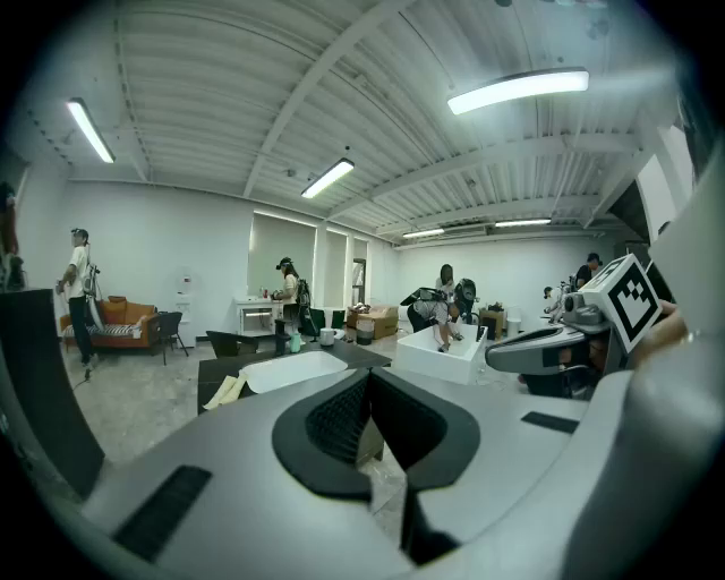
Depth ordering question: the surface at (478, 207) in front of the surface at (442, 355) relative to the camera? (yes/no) No.
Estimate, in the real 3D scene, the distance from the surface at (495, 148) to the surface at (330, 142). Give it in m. 2.00 m.
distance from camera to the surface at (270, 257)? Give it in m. 3.32 m.
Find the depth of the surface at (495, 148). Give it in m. 1.39 m.
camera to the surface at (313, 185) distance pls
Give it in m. 2.24 m.
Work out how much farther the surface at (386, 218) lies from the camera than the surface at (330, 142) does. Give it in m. 2.54 m.
